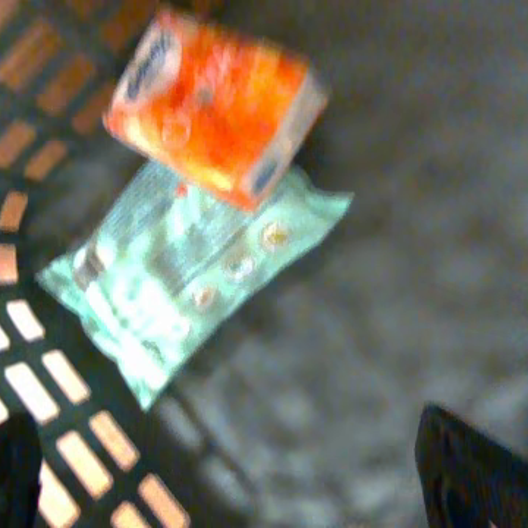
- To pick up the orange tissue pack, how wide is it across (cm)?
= 7.5
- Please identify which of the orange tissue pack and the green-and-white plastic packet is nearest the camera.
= orange tissue pack
